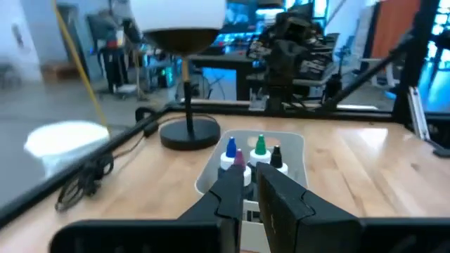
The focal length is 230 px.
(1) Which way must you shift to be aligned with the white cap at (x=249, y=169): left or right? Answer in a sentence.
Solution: To bring the tool in line with the white cap at (x=249, y=169), nudge it right.
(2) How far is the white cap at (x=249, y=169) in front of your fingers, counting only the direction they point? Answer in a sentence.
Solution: In the gripper's forward direction, the gap from the tips to the white cap at (x=249, y=169) measures 14 centimetres.
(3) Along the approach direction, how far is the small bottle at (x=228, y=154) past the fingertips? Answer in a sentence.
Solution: Only counting the approach direction, the small bottle at (x=228, y=154) is forward of the fingertip plane by 16 centimetres.
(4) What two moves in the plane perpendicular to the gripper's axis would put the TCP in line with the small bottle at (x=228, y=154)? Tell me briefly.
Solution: Shift 1 centimetre left and 7 centimetres down.
